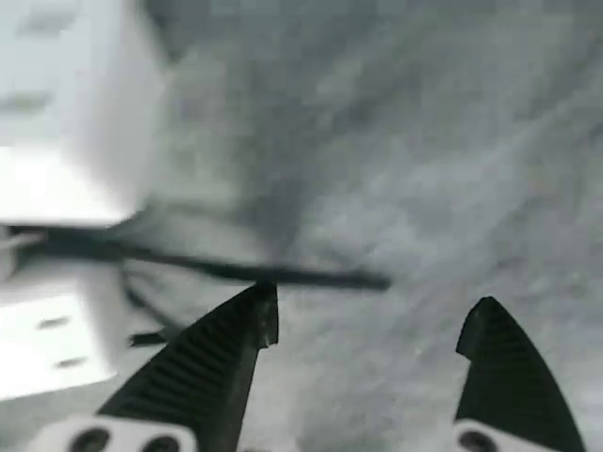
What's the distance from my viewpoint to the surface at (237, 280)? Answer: 124 mm.
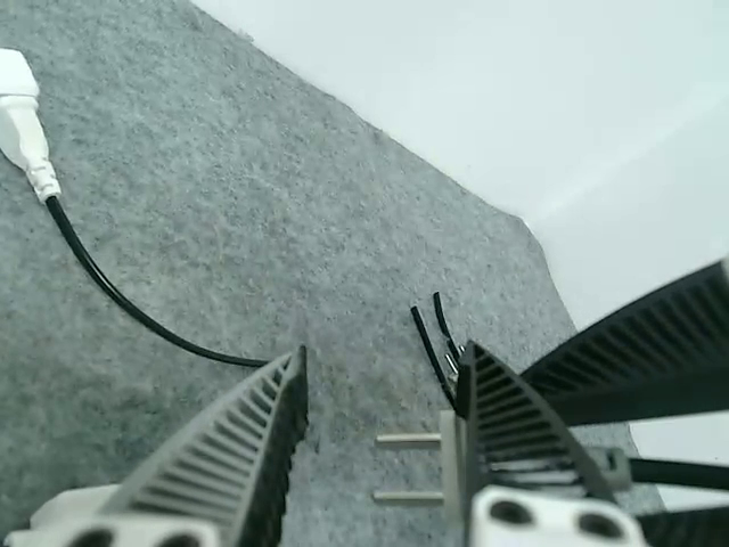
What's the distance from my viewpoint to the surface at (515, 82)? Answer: 475 mm.
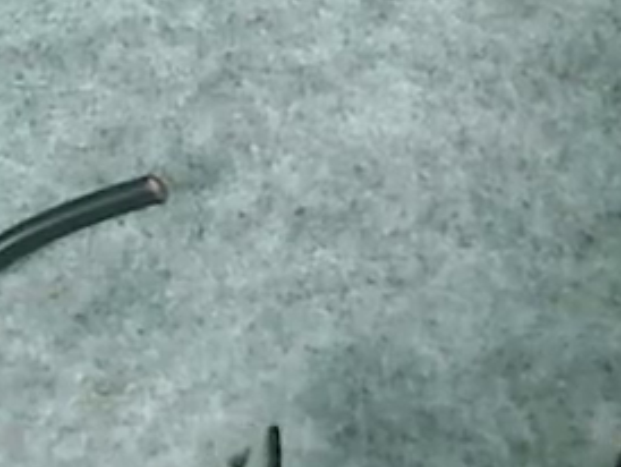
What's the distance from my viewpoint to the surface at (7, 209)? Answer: 146 mm.
